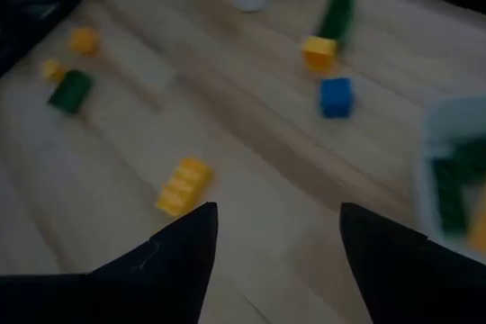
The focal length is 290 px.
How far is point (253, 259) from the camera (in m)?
0.284
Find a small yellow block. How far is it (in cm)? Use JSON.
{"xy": [319, 48], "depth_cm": 31.5}
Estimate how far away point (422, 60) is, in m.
0.313
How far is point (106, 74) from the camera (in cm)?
44.2
